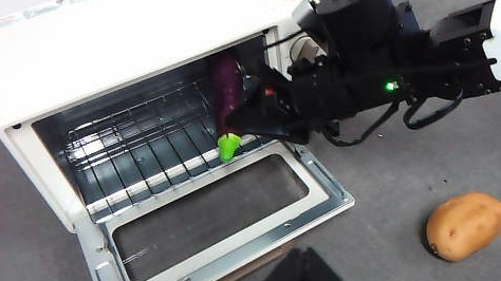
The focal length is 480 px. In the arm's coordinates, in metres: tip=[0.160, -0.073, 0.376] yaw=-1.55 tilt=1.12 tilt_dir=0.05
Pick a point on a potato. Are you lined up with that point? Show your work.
Potato: at (468, 220)
Spot straight below the gripper: below the picture
Offset right in the picture ≈ 0.158 m
Offset up in the picture ≈ 0.243 m
Picture right, in the arm's axes = (cos(yaw), sin(yaw)) = (cos(-1.55), sin(-1.55)) = (0.021, -1.000)
Picture up, in the arm's axes = (-sin(yaw), cos(yaw)) = (1.000, 0.021)
Move = offset right × picture right + offset up × picture up = 0.158 × (0.021, -1.000) + 0.243 × (1.000, 0.021) = (0.246, -0.153) m
New position = tip + move = (0.160, -0.073) + (0.246, -0.153) = (0.406, -0.226) m
Length of the move = √(0.246² + (-0.153)²) = 0.290 m
Lined up (within 0.02 m)? 0.290 ≥ 0.02, so no
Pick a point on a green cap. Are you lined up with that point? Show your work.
Green cap: at (228, 141)
Spot straight below the gripper: below the picture
Offset right in the picture ≈ -0.102 m
Offset up in the picture ≈ 0.333 m
Picture right, in the arm's axes = (cos(yaw), sin(yaw)) = (cos(-1.55), sin(-1.55)) = (0.021, -1.000)
Picture up, in the arm's axes = (-sin(yaw), cos(yaw)) = (1.000, 0.021)
Move = offset right × picture right + offset up × picture up = -0.102 × (0.021, -1.000) + 0.333 × (1.000, 0.021) = (0.331, 0.109) m
New position = tip + move = (0.160, -0.073) + (0.331, 0.109) = (0.491, 0.036) m
Length of the move = √(0.331² + 0.109²) = 0.348 m
Lined up (within 0.02 m)? 0.348 ≥ 0.02, so no
